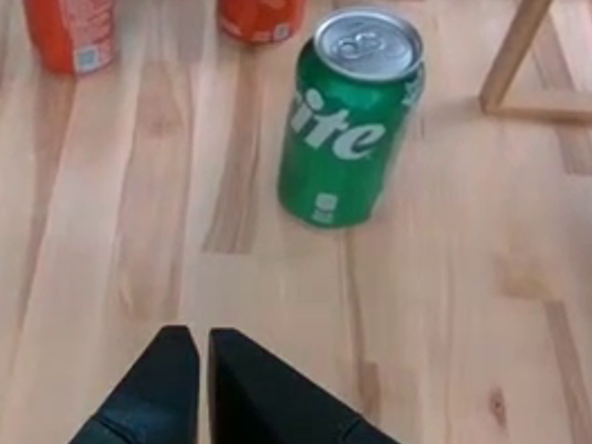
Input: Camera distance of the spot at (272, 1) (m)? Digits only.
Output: 0.514
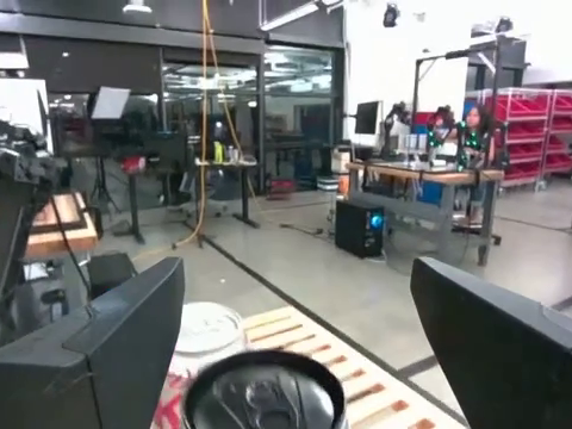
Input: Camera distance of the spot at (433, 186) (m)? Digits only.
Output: 3.615
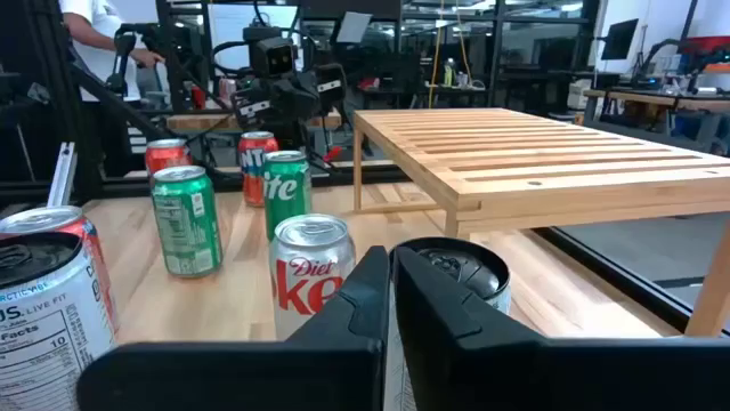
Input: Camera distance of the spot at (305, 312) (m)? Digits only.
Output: 0.263
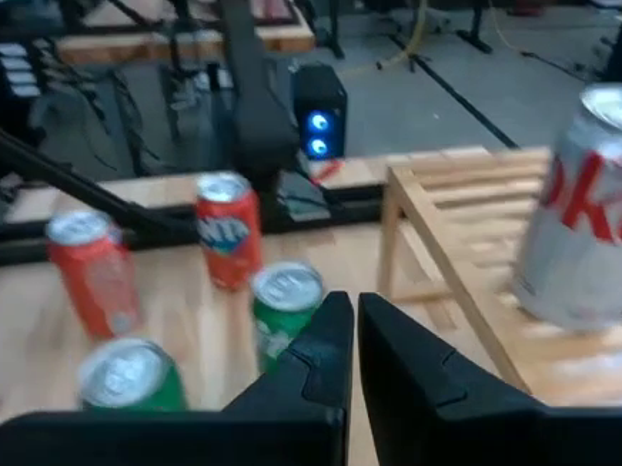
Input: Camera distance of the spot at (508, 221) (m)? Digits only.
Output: 0.350
